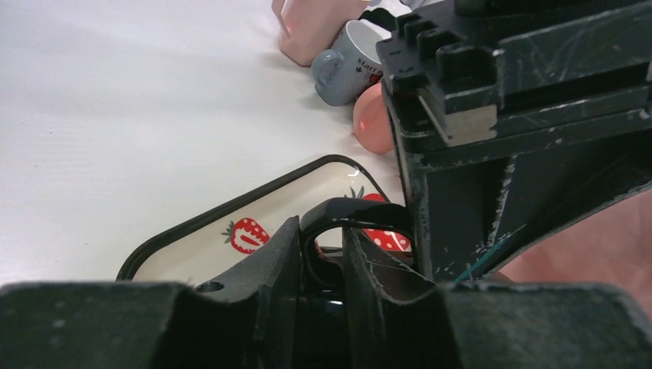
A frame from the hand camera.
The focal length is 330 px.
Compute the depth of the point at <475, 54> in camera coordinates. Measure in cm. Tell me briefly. I'd say 6.1 centimetres.
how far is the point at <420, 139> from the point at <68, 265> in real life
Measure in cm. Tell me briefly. Best guess: 22.2 centimetres.
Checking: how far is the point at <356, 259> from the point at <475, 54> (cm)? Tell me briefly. Approximately 6.0 centimetres.
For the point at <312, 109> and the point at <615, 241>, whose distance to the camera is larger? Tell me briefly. It would be the point at <312, 109>.
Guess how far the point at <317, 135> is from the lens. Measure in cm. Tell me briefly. The depth is 38.0 centimetres.
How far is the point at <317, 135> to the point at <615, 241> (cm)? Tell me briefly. It's about 29.9 centimetres.
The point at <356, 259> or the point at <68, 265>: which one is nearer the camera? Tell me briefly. The point at <356, 259>, I think.
